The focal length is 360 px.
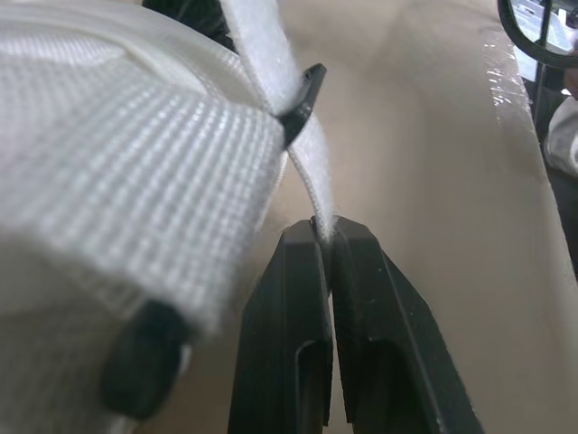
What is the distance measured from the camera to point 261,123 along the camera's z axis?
65 millimetres

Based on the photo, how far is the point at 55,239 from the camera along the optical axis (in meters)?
0.08

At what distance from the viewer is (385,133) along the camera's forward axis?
178 mm

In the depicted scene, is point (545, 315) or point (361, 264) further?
point (545, 315)

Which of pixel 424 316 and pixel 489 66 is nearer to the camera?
pixel 424 316

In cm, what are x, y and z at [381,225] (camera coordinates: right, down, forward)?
(3.5, 0.4, 13.9)

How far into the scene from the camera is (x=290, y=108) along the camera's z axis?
6.7 cm

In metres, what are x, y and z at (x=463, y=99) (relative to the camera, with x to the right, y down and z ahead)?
(0.105, -0.070, 0.218)

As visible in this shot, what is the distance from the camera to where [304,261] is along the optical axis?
71 mm

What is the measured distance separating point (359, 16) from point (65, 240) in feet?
0.79

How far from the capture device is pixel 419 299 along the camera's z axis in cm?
6.6

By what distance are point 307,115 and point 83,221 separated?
0.172 ft

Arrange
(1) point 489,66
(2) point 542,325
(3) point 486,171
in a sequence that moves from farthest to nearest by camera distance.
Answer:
(1) point 489,66 > (3) point 486,171 > (2) point 542,325

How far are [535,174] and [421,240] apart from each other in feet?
0.31

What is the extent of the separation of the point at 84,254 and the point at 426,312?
0.239ft

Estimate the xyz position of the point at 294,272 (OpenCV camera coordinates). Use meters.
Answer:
(0.001, 0.011, 0.069)

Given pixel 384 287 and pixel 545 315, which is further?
pixel 545 315

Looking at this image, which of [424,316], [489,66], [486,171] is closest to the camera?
[424,316]

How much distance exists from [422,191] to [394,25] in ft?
0.51

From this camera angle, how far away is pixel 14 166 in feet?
0.25

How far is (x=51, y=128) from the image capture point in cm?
7.8

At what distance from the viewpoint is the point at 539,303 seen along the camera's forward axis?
0.450 feet

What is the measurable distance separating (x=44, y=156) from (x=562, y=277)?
0.18 meters
